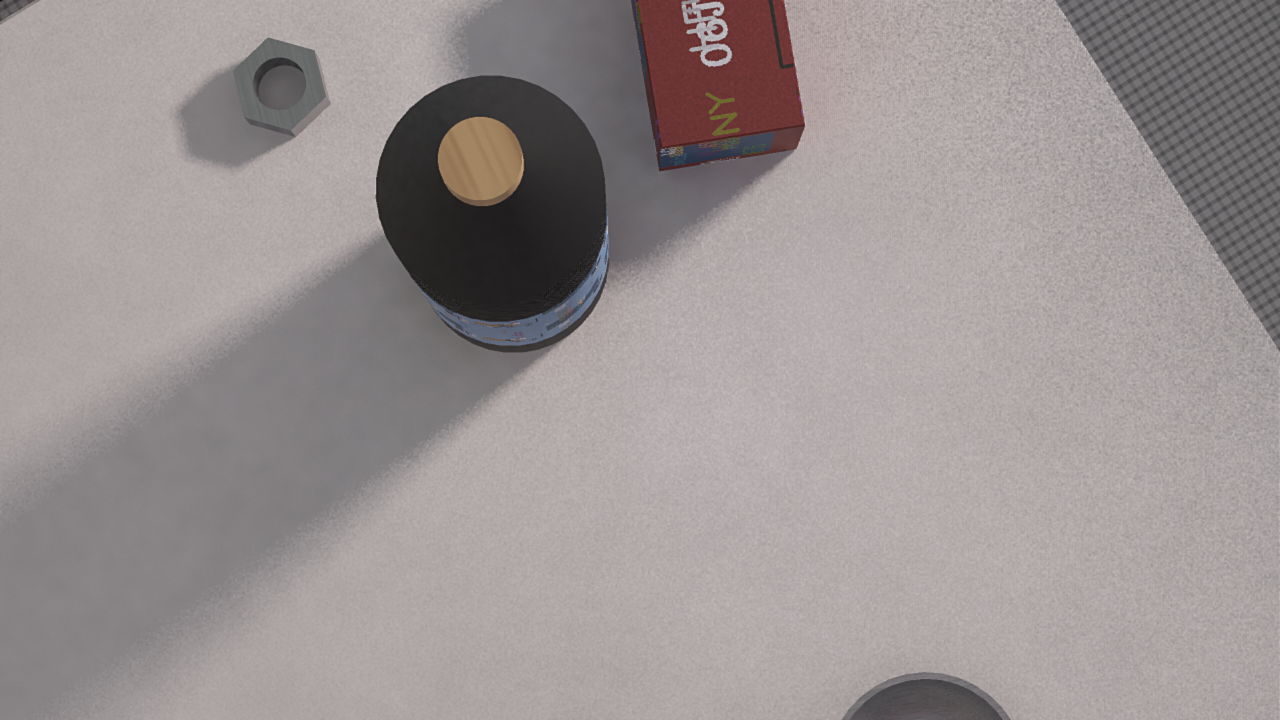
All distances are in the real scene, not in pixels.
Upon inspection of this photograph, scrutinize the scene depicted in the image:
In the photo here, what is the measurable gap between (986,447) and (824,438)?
0.07 meters

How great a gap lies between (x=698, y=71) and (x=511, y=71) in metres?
0.11

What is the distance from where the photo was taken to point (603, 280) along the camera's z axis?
132.2 cm

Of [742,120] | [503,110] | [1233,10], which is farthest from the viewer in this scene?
[1233,10]

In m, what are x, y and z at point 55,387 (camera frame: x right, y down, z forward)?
(-0.269, 0.013, 1.349)

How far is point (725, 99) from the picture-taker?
1290 mm

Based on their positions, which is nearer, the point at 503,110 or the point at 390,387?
the point at 503,110

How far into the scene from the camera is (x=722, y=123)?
1289 mm

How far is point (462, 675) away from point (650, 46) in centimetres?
29.9

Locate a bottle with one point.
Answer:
[497,211]

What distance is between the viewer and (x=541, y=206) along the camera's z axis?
3.557ft

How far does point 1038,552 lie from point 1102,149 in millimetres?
189

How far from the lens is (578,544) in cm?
134.4

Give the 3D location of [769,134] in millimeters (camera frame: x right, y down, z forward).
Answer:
(57, -100, 1298)

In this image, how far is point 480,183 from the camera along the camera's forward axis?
41.09 inches

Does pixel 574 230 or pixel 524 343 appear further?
pixel 524 343

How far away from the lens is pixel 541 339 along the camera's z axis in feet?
4.29

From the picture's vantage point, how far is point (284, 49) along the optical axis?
4.400 feet
